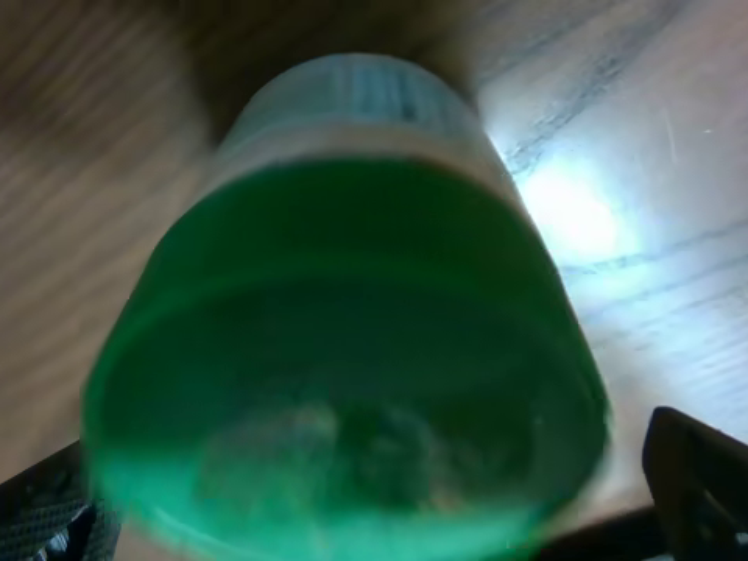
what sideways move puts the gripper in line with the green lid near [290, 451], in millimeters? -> left by 10 millimeters
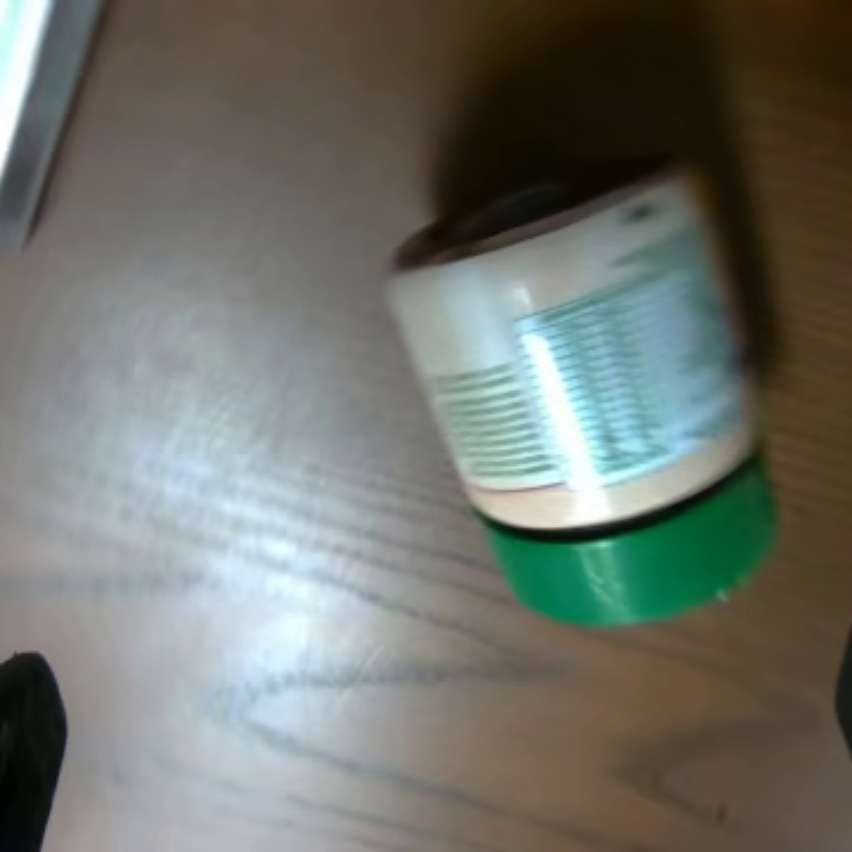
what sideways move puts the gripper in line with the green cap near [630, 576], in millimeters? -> right by 42 millimeters
